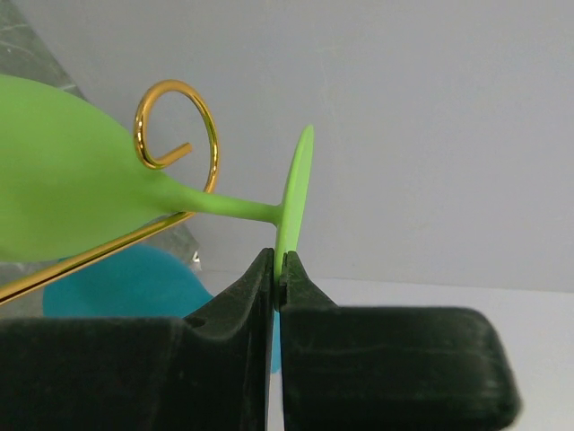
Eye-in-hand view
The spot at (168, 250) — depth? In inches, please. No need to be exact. About 22in.
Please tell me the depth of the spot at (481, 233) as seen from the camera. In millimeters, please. About 444mm.
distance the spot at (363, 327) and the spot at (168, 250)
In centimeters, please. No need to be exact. About 58cm.
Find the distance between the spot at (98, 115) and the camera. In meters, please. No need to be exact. About 0.15m.
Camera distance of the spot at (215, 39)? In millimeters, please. About 335mm.
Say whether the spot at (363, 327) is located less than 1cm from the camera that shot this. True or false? False.
